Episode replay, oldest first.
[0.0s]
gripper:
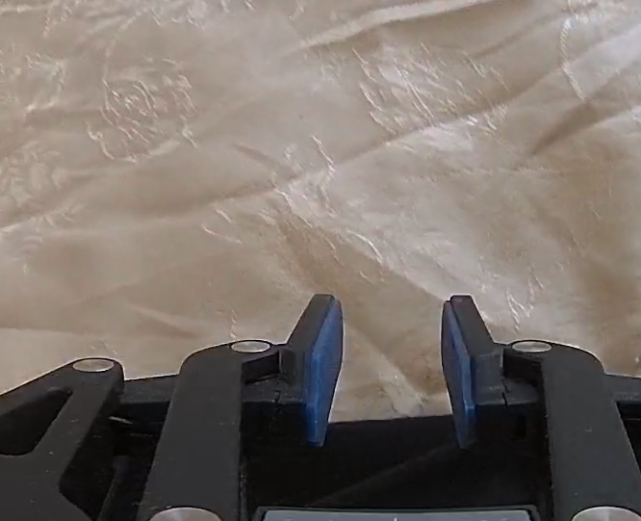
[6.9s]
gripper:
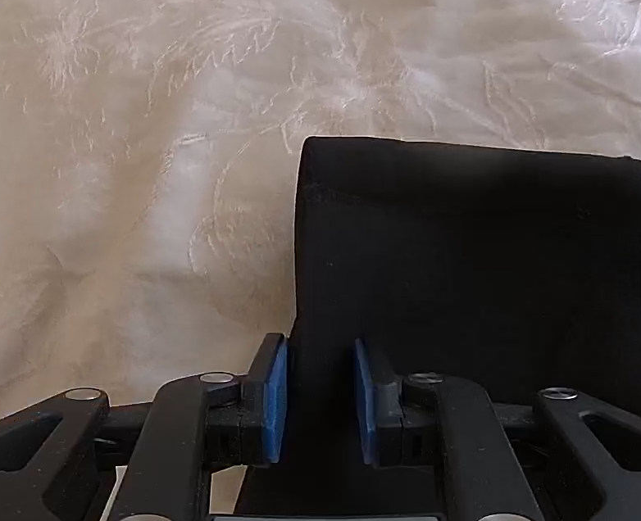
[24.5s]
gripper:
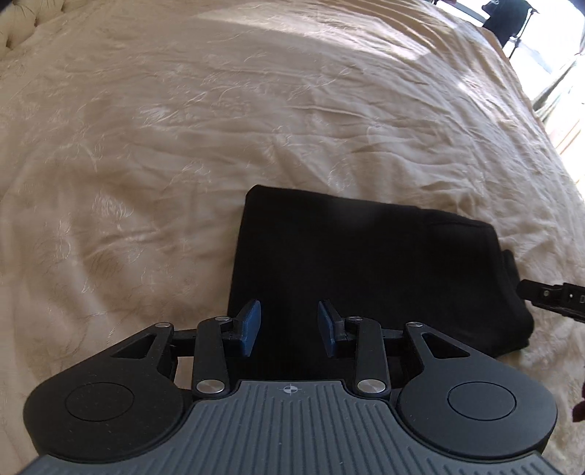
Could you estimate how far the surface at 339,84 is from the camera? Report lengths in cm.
39.6
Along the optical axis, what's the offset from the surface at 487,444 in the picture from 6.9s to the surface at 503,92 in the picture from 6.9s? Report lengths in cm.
18.2
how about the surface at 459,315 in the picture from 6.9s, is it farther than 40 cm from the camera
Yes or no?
No.
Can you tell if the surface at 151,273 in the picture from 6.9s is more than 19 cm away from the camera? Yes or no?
Yes.
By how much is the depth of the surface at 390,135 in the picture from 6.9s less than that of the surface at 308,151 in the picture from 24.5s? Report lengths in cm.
4.7
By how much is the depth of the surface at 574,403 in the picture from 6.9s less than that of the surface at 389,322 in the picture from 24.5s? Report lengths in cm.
10.7
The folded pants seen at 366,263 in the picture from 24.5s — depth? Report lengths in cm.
23.1
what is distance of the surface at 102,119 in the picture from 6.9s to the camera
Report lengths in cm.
27.2
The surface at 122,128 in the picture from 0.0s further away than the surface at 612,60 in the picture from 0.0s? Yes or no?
Yes.
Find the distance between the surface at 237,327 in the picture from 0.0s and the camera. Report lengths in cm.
26.6
